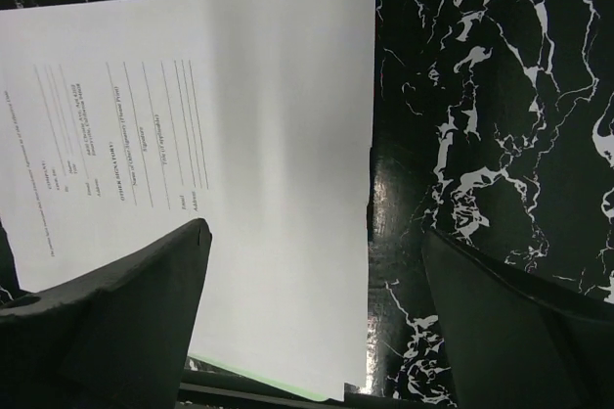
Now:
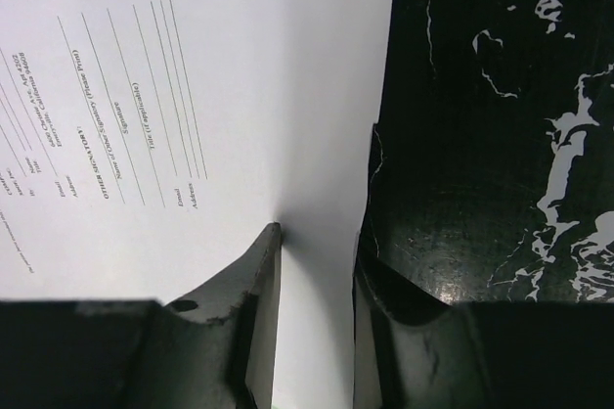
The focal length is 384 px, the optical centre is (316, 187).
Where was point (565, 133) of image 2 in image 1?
[444, 133]
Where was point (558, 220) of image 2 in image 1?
[443, 179]
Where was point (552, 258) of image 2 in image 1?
[442, 201]
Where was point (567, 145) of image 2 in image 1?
[445, 139]
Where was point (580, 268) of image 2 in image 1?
[455, 206]
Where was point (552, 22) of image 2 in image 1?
[436, 81]
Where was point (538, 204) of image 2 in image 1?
[434, 171]
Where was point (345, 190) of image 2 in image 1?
[332, 165]
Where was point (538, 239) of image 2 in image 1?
[434, 190]
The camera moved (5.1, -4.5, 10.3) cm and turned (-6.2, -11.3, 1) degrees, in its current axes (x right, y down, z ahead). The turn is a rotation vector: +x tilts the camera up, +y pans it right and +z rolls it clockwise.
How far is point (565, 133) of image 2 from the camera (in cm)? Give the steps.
In image 1: (444, 133)
Lens distortion: small
With the camera's turn undone = (444, 133) rotated by (6.2, 11.3, -1) degrees = (538, 79)
Shift in y = 79 − 133 = -54 px
Pixels from centre = 79 − 187 = -108 px
Depth = (focal length × move down − pixels from centre × move ahead) ÷ shift = (384 × (-4.5) − (-108) × 10.3) ÷ (-54) = (-1728 − (-1112.4)) ÷ (-54) = -615.6 ÷ (-54) = 11.4 cm
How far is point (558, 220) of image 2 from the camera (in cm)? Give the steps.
In image 1: (443, 179)
Lens distortion: small
With the camera's turn undone = (443, 179) rotated by (6.2, 11.3, -1) degrees = (535, 131)
Shift in y = 131 − 220 = -89 px
Pixels from centre = 131 − 187 = -56 px
Depth = (focal length × move down − pixels from centre × move ahead) ÷ shift = (384 × (-4.5) − (-56) × 10.3) ÷ (-89) = (-1728 − (-576.8)) ÷ (-89) = -1151.2 ÷ (-89) = 12.9 cm
